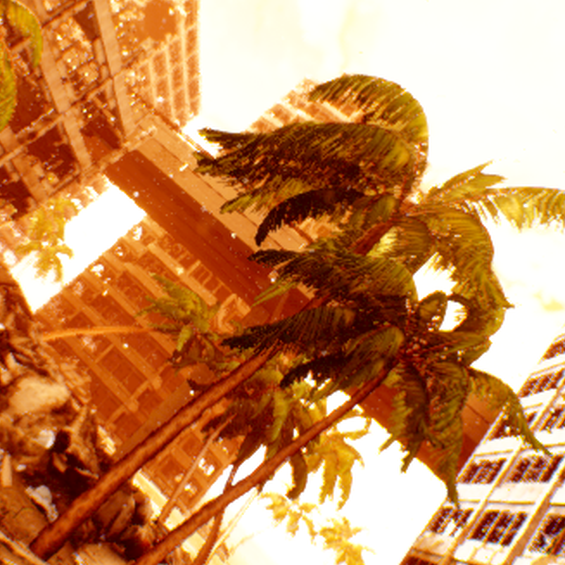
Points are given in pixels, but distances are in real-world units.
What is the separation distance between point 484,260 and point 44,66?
64.8 feet

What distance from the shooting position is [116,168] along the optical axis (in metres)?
47.5

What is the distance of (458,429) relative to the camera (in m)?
10.0

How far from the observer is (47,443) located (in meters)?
15.3

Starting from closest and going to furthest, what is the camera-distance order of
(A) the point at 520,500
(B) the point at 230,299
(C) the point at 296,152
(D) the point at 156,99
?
(C) the point at 296,152 → (A) the point at 520,500 → (B) the point at 230,299 → (D) the point at 156,99

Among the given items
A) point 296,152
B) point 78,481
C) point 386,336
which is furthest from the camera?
point 78,481

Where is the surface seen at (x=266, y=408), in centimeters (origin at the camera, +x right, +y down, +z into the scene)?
(-100, 641, 2998)

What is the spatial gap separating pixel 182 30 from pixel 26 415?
64.7 metres

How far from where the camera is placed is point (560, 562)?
19.4m

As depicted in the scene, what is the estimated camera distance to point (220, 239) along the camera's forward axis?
42451 millimetres

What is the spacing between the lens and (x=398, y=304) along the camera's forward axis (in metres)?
9.58

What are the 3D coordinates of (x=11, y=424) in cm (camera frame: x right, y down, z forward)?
(-752, 381, 1504)

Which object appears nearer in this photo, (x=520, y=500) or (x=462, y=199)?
(x=462, y=199)

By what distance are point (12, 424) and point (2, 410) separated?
108 cm

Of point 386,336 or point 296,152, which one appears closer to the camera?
point 386,336

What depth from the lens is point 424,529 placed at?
102 ft

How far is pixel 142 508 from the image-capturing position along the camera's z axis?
17.5 meters

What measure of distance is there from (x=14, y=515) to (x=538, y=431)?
958 inches

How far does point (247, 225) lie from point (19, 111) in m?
16.7

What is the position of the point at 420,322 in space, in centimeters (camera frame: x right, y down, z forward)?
(233, 61, 999)

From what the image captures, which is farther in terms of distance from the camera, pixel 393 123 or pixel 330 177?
pixel 330 177

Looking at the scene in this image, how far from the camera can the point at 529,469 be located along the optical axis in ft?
85.8

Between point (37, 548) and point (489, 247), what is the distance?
989cm
